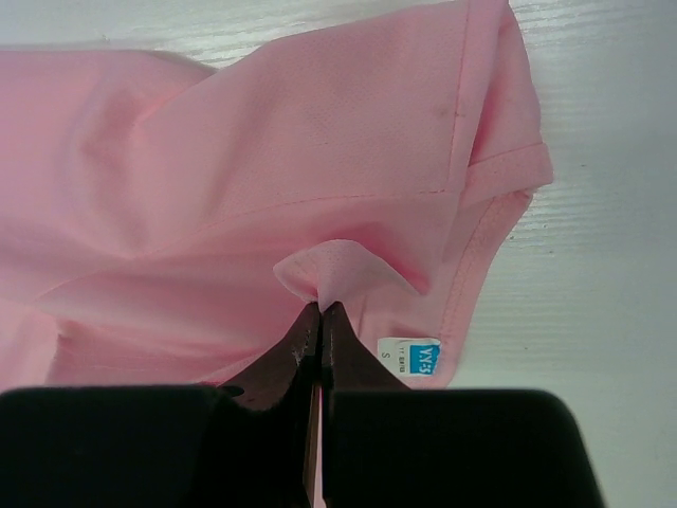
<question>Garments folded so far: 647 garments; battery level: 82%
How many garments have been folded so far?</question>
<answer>So far, 647 garments have been folded.</answer>
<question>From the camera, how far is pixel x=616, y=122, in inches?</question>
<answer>5.8in.</answer>
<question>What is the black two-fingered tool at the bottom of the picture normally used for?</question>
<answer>It is normally used for gripping and picking things up.</answer>
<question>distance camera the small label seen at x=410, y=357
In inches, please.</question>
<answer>7.8in.</answer>
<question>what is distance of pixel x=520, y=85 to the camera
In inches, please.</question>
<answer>5.5in.</answer>
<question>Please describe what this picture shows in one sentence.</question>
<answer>A black gripper is pinching a fold of pink fabric that lies on a pale surface, with a small white and blue label visible on the cloth.</answer>
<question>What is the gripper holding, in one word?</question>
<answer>Fabric</answer>
